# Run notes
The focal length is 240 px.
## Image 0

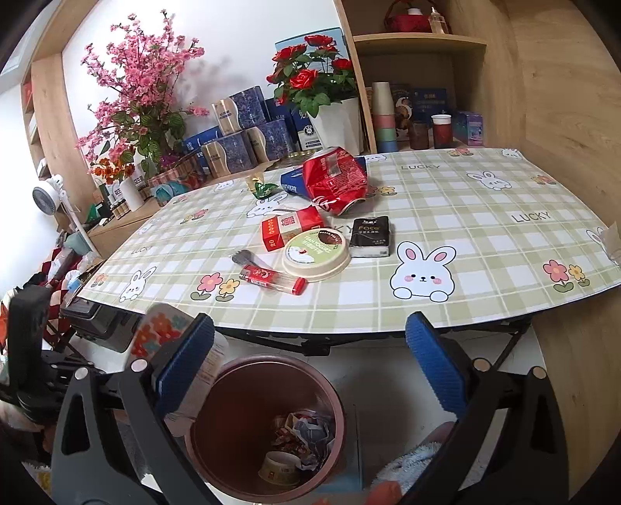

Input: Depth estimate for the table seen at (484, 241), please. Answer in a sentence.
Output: Its depth is about 250 millimetres.
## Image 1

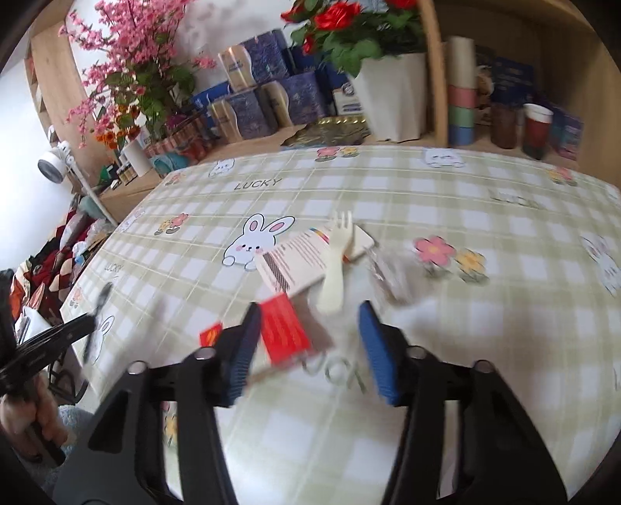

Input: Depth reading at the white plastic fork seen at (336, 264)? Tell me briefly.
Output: About 216 millimetres from the camera.
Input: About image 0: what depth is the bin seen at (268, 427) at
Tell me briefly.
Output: 438 millimetres from the camera.
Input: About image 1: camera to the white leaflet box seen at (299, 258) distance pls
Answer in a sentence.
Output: The white leaflet box seen at (299, 258) sits about 231 millimetres away.
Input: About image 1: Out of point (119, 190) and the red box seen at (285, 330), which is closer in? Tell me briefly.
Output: Should be the red box seen at (285, 330).
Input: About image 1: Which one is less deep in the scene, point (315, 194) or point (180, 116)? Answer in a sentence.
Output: The closer one is point (315, 194).
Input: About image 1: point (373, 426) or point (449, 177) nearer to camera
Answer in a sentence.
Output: Pretty sure it's point (373, 426).
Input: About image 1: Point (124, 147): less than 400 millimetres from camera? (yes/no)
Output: no
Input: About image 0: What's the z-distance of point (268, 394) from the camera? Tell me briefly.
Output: Looks like 422 millimetres.
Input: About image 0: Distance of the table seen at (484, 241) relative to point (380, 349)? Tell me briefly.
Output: Approximately 531 millimetres.
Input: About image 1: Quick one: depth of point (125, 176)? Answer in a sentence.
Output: I'd estimate 1004 millimetres.
